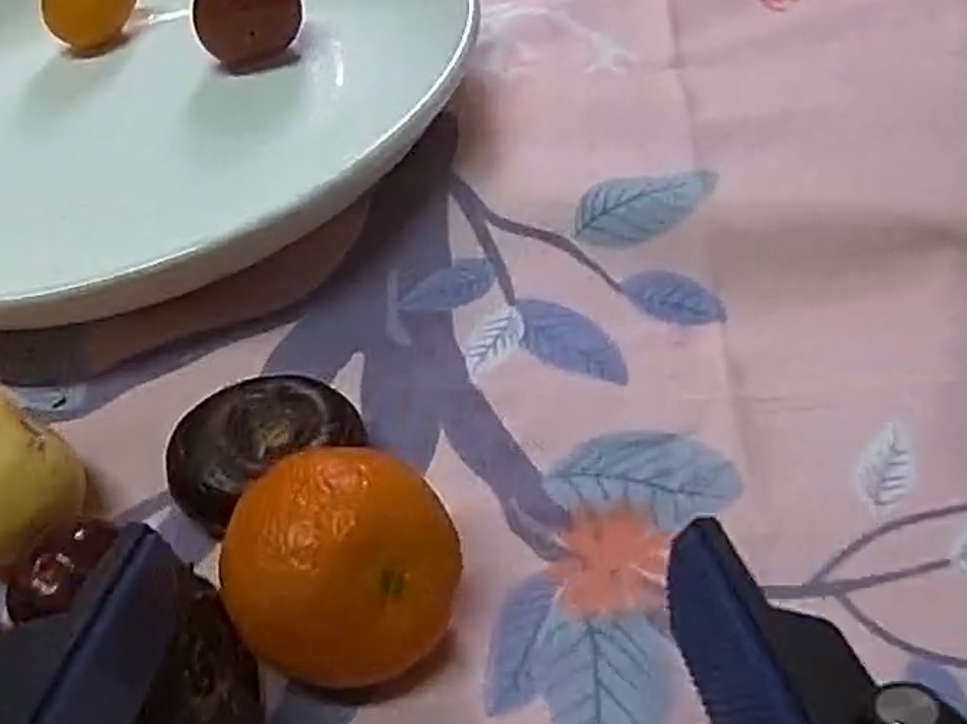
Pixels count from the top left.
1. Does the width of the orange fruit @ (343, 565) exceed 0.07 m?
no
2. For this image, determine the depth of the dark round fruit @ (256, 423). [metres]
0.19 m
3. how far is the dark round fruit @ (256, 423) from the orange fruit @ (343, 565) in real life
[metres]
0.05 m
